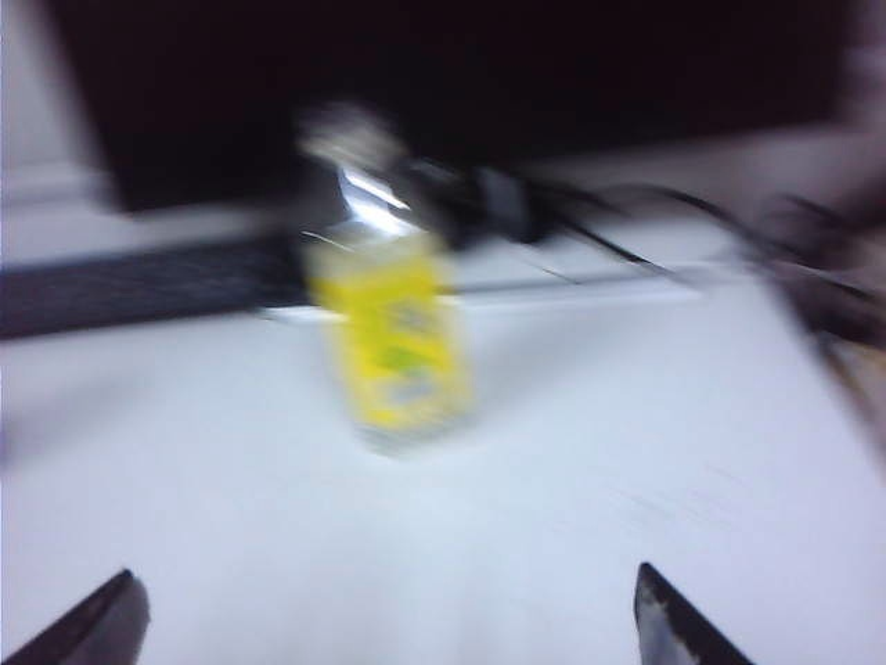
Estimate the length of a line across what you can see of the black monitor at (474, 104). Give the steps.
True span: about 52.2 cm
Edge pixels: (85, 104), (834, 104)
Span in pixels = 834 - 85 = 749 px
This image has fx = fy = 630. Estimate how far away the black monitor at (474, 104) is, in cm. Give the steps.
Depth = focal length * true span / span in pixels = 630 * 52.2 / 749 = 43.9 cm
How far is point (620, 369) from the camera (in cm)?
36.5
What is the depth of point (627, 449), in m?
0.31
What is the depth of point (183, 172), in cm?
49.4
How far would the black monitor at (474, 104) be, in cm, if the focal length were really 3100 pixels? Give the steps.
Depth = focal length * true span / span in pixels = 3100 * 52.2 / 749 = 216.0 cm
